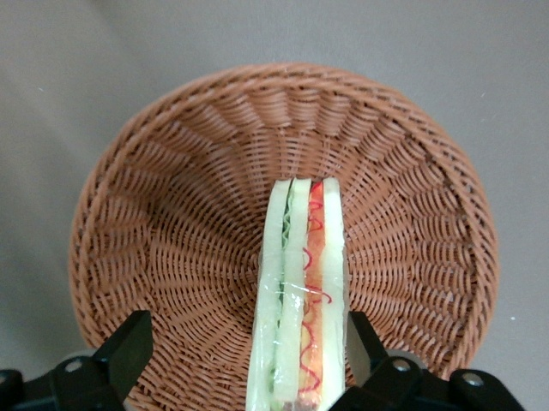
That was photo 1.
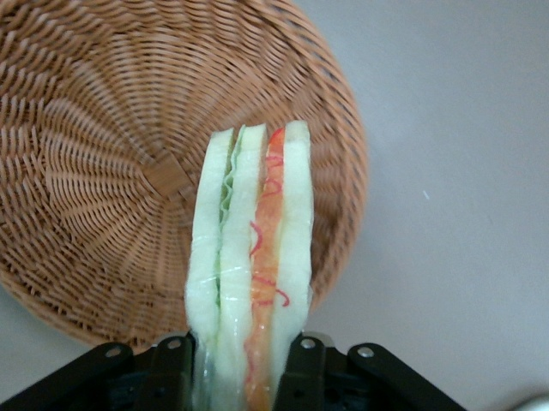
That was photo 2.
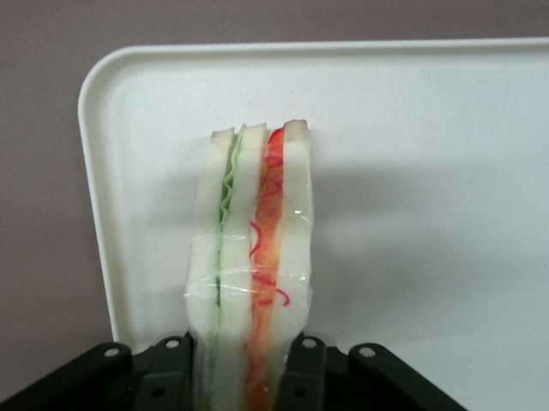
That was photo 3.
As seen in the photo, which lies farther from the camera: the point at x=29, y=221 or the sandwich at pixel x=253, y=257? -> The point at x=29, y=221.
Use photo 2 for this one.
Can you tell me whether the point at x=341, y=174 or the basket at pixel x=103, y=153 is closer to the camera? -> The point at x=341, y=174.
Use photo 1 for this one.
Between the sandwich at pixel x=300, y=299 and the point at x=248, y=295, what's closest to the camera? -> The sandwich at pixel x=300, y=299.
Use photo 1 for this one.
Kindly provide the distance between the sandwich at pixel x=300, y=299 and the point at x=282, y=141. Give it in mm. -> 120 millimeters.
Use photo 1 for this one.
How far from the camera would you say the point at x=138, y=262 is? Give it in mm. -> 266 millimeters.
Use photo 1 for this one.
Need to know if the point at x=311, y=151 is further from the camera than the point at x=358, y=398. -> Yes.
